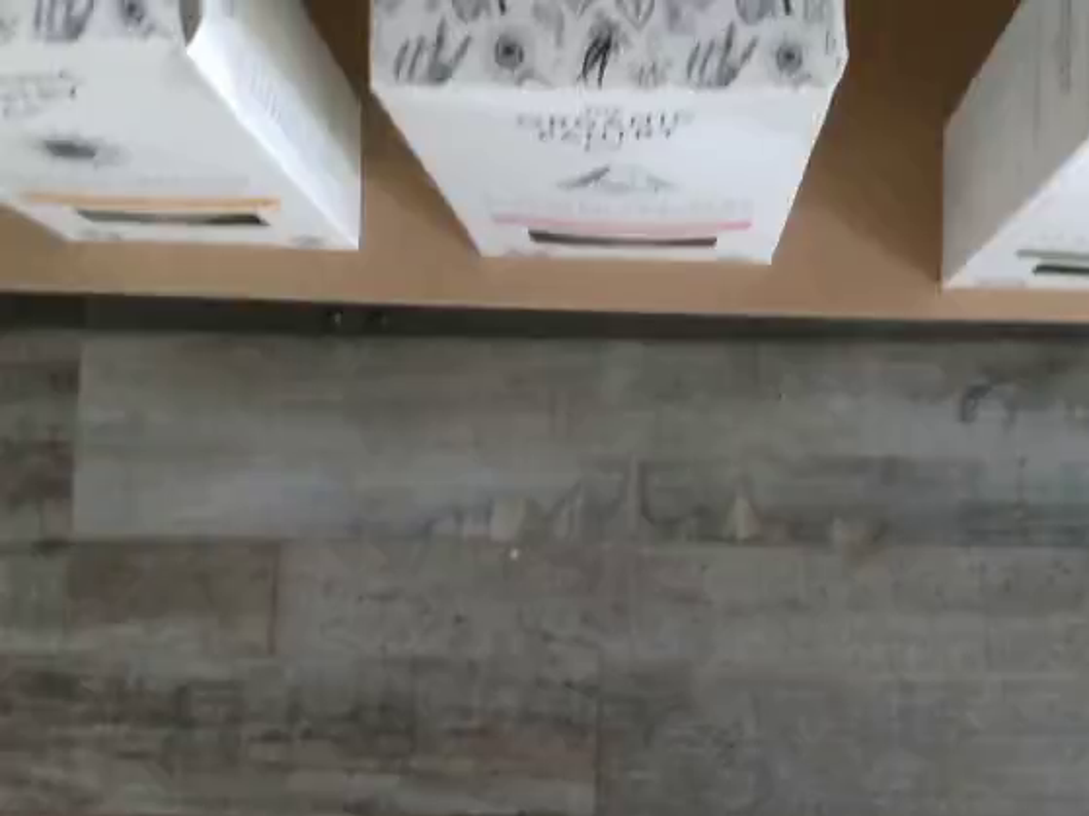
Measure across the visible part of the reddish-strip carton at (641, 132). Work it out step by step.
Actual size ≈ 11.9 cm
Endpoints: (400, 132), (819, 132)
Apparent size = 819 - 400 = 419 px
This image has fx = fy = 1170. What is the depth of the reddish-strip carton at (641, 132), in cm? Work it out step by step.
Distance = focal length × actual size / apparent size = 1170 × 11.9 / 419 = 33.2 cm
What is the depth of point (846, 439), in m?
0.548
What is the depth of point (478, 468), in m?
0.549
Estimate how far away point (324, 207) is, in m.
0.437
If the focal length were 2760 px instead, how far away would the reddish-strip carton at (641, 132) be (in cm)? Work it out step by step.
Distance = focal length × actual size / apparent size = 2760 × 11.9 / 419 = 78.4 cm
